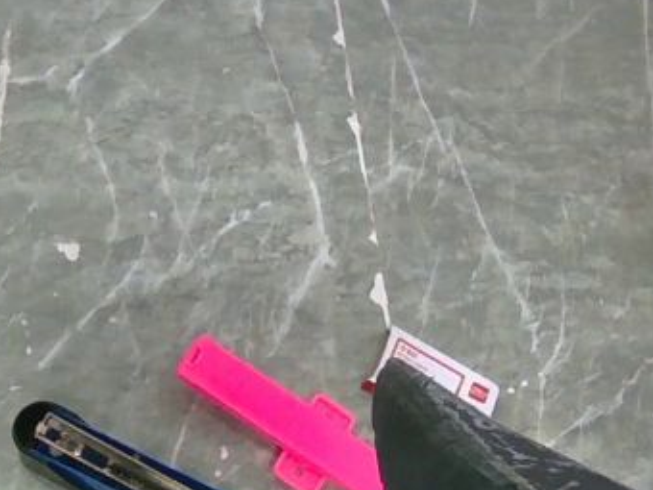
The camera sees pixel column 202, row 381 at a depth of 15.9 inches.
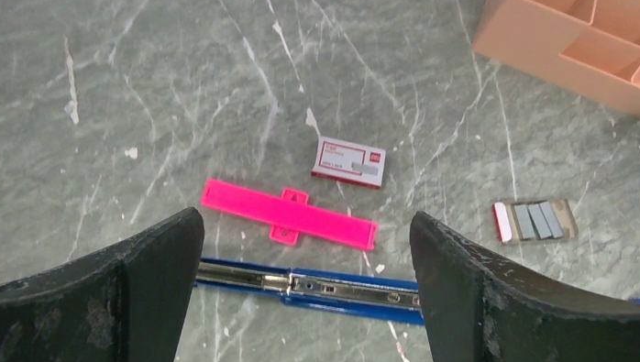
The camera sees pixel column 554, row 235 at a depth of 15.0 inches.
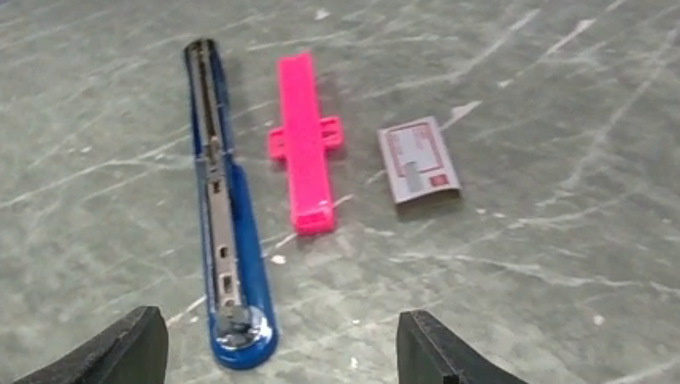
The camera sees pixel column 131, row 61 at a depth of 23.4 inches.
